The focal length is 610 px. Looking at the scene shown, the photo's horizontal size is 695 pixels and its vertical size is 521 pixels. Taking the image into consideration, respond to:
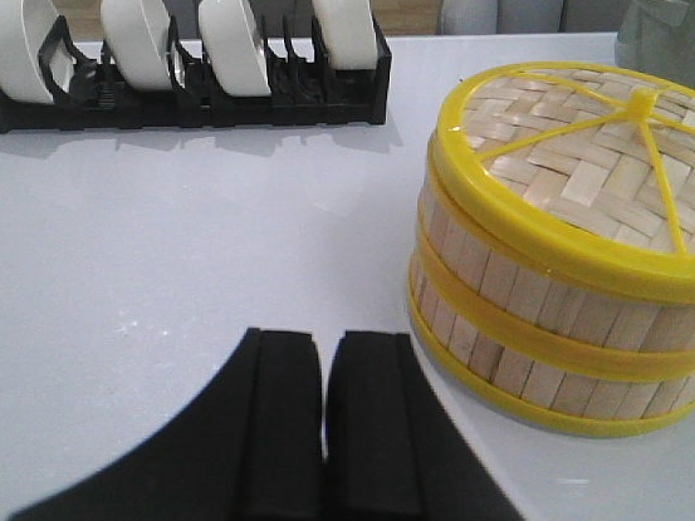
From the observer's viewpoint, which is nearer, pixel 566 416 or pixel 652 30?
pixel 566 416

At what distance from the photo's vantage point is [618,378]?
0.35 metres

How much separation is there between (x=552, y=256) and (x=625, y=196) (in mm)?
52

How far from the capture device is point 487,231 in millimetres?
336

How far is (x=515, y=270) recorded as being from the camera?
1.087ft

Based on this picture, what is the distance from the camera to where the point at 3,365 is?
0.39m

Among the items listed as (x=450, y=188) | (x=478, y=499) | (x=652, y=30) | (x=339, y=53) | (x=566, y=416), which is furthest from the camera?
(x=652, y=30)

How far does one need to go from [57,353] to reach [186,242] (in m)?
0.13

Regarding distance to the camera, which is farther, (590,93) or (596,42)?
(596,42)

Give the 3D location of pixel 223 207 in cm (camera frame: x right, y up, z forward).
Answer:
(-10.9, 4.6, 53.6)

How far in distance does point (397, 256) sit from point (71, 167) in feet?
1.04

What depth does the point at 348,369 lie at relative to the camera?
102 millimetres

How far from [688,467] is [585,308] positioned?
0.14 metres

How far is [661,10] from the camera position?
0.66m

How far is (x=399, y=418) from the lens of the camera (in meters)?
0.09

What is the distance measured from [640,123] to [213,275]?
1.002 ft

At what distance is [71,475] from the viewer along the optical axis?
34.5 centimetres

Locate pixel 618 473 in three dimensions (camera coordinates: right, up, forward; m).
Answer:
(0.158, -0.124, 0.372)

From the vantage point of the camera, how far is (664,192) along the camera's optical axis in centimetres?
32.4

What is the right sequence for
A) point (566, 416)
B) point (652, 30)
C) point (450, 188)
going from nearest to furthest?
point (450, 188)
point (566, 416)
point (652, 30)

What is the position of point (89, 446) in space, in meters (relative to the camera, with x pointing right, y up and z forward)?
(-0.149, -0.107, 0.358)

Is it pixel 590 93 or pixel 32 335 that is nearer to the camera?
pixel 590 93
